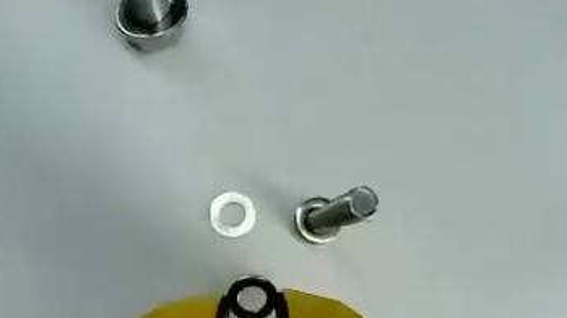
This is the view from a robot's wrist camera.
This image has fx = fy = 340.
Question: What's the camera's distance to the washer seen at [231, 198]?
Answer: ~14.7 cm

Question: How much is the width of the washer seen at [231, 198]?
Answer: ~1.9 cm

